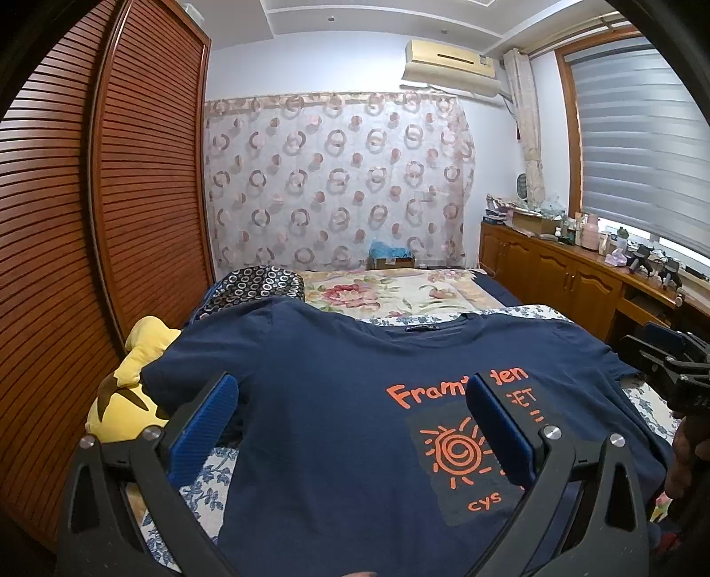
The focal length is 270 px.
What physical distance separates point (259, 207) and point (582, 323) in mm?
2412

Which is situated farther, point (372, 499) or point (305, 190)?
point (305, 190)

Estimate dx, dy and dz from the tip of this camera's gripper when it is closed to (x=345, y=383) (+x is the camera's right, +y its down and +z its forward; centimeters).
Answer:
(-0.7, 6.9, 18.0)

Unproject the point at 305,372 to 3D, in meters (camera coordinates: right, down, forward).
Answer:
(-0.051, 0.084, 0.286)

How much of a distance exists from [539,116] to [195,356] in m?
2.713

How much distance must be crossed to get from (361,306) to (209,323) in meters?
0.893

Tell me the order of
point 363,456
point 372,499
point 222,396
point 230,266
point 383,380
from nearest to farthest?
point 222,396 < point 372,499 < point 363,456 < point 383,380 < point 230,266

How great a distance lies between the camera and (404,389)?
316 mm

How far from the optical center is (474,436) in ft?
0.779

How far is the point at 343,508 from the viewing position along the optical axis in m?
0.173

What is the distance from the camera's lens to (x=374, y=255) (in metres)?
2.167

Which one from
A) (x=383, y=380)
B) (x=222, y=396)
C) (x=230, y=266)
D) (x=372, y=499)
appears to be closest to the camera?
(x=222, y=396)

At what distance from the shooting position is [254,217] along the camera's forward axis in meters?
2.056

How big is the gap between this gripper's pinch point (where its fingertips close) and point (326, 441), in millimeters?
142

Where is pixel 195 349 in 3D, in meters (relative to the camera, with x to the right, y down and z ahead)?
(-0.183, 0.063, 0.277)

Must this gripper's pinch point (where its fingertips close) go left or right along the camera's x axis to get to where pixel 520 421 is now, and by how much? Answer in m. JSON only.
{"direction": "right", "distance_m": 0.052}

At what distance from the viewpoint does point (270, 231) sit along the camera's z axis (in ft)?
6.935

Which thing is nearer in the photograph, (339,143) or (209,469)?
(209,469)

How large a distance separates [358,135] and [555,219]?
5.368 ft

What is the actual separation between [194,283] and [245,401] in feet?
3.466

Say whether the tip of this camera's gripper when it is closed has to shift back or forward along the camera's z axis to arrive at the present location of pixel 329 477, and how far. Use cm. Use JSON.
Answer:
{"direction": "forward", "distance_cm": 6.9}

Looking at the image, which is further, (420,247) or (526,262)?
(420,247)

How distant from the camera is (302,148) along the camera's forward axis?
1901 mm

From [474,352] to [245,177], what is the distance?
212.9 cm

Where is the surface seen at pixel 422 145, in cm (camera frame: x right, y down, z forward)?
(57.6, -123.0, 195.4)

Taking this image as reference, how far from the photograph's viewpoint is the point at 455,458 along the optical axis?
21.5 cm

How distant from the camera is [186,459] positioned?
0.199ft
